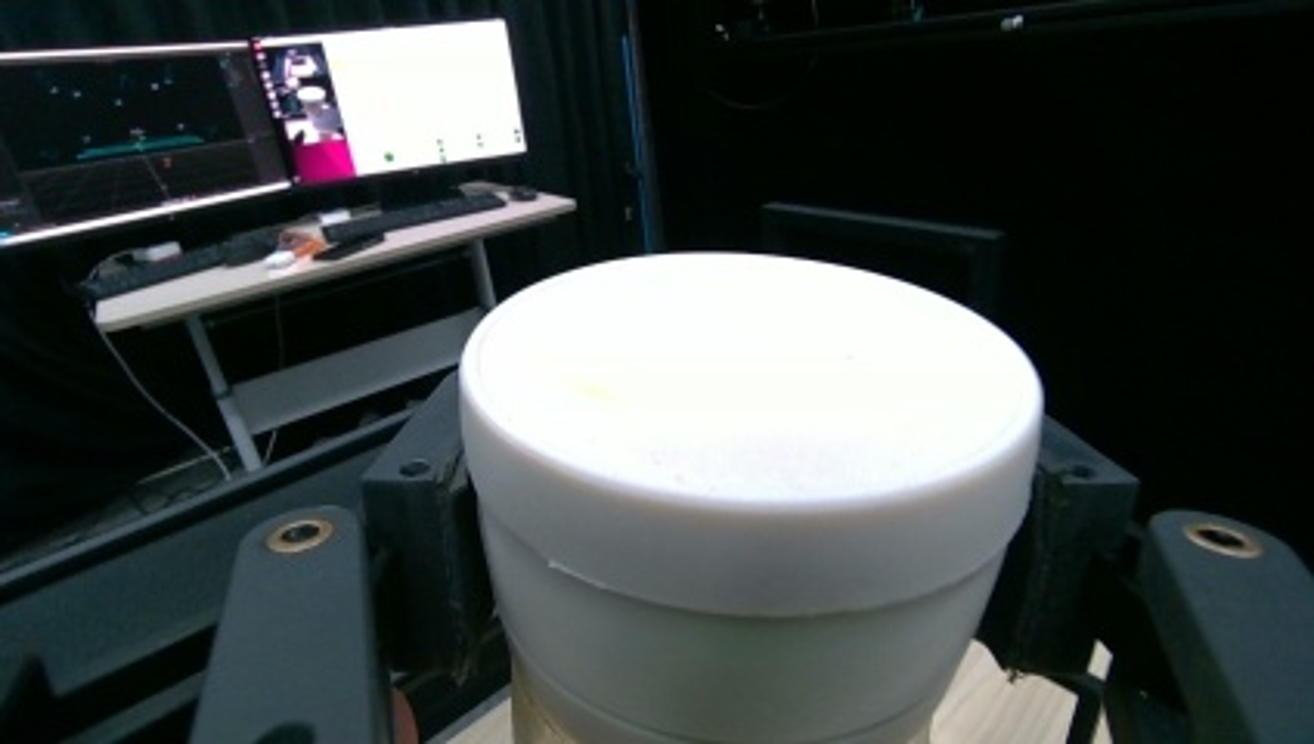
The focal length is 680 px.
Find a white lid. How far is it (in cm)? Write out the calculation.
Position in the image: (754, 420)
Opposite edges: (463, 434), (1036, 434)
Apparent span = 1036 - 463 = 573 px
Physical span ≈ 5.5 cm
Depth = focal length × physical span / apparent span = 680 × 5.5 / 573 = 6.5 cm
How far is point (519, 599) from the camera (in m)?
0.070
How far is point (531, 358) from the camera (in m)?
0.074
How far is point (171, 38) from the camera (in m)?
1.471
